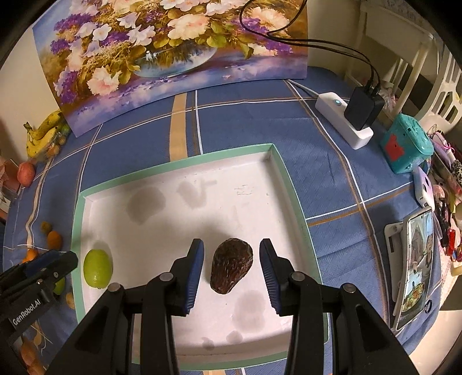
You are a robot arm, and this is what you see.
A gripper closing on the dark avocado at pixel (231, 265) needs an opening of about 1.4 in.
Of the two, the white tray at pixel (276, 185) and the dark avocado at pixel (231, 265), the one nearest the camera is the dark avocado.
